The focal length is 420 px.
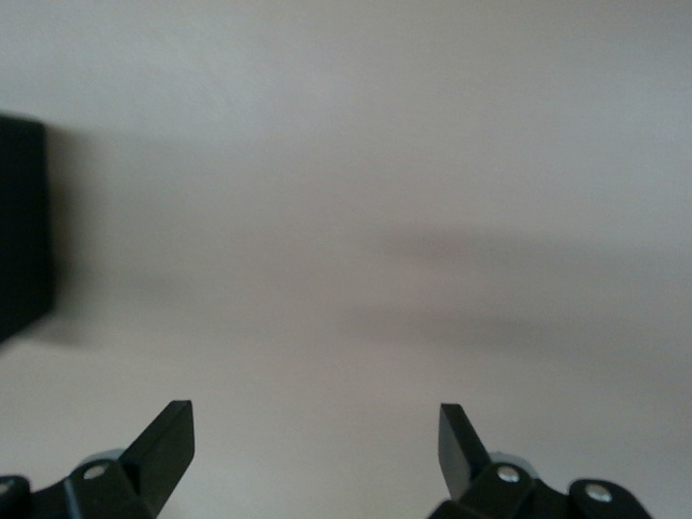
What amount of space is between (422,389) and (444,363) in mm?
41

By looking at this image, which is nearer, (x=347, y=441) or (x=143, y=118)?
(x=143, y=118)

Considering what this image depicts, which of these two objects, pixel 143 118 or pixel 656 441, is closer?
pixel 143 118

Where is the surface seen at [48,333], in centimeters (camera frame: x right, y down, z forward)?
(-35.7, 8.6, 49.2)

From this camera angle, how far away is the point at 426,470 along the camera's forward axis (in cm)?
50.5

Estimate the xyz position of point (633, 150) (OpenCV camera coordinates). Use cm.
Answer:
(27.6, -10.7, 40.3)

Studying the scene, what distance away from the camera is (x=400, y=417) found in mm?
489

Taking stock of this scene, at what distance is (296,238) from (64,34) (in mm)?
304

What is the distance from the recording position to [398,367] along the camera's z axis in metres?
0.474

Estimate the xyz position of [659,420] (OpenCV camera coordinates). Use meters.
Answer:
(0.351, 0.180, 0.469)

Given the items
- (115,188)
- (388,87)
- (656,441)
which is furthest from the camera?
(656,441)

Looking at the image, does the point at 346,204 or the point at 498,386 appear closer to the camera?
the point at 346,204

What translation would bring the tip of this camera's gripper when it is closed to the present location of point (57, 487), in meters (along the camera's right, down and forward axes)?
(-0.064, -0.001, -0.057)

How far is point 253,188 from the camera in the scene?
435mm

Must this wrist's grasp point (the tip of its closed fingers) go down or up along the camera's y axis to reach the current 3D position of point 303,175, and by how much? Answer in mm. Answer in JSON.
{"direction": "up", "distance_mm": 147}

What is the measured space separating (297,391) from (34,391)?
0.331 meters

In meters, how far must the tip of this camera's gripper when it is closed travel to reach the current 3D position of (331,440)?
0.373

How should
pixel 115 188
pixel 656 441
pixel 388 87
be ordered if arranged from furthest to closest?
pixel 656 441, pixel 115 188, pixel 388 87

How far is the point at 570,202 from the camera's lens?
0.418 meters

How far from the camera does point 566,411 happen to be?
18.65 inches

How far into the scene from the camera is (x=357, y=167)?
1.388 ft

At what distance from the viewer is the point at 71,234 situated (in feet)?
1.508

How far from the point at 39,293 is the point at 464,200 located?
464mm

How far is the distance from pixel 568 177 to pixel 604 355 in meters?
0.201

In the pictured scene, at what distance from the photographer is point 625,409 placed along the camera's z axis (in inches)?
18.46

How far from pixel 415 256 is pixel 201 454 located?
1.190 ft

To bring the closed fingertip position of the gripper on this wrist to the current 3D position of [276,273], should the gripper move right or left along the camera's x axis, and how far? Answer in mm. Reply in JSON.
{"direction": "left", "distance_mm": 68}
